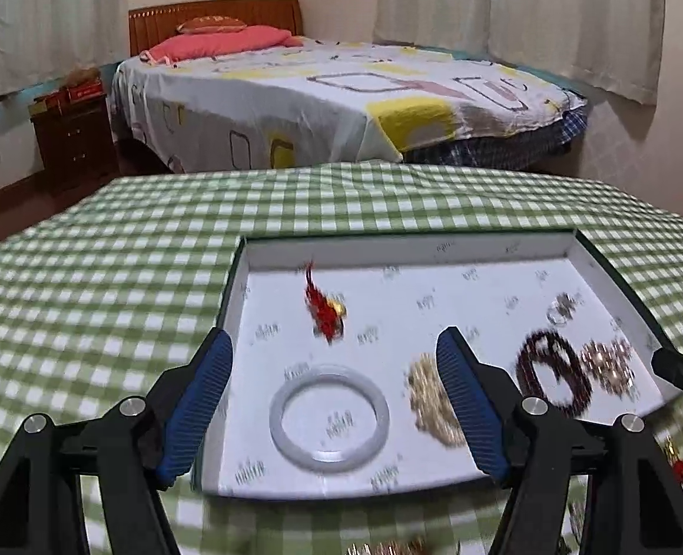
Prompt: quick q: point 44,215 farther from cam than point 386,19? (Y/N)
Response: N

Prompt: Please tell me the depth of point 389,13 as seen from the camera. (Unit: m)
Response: About 1.73 m from the camera.

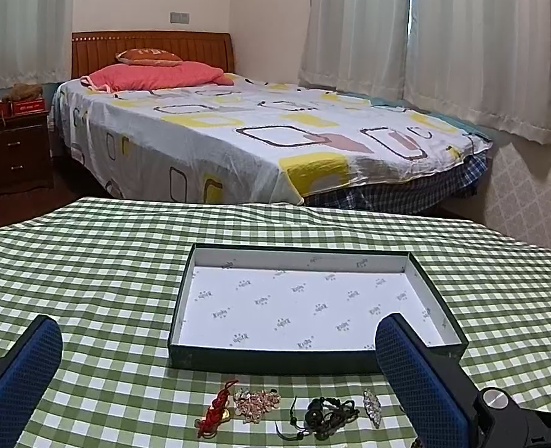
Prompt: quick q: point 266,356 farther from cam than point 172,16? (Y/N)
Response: N

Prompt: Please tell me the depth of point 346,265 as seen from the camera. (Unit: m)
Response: About 0.56 m from the camera.

